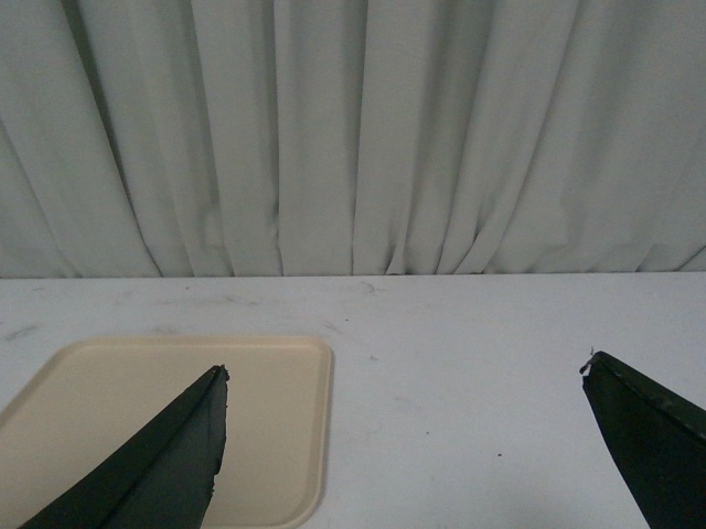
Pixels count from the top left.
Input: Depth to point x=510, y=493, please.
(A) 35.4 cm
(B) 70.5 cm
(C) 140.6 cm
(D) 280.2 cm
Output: A
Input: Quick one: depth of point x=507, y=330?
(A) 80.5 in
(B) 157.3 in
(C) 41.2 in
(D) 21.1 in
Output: D
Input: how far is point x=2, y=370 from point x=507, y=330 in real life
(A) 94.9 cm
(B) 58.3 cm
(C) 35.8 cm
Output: B
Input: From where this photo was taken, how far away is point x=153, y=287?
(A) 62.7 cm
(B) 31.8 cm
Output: A
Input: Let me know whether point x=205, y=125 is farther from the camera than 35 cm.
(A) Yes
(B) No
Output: A
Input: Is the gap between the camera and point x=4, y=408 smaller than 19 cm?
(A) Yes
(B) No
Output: B
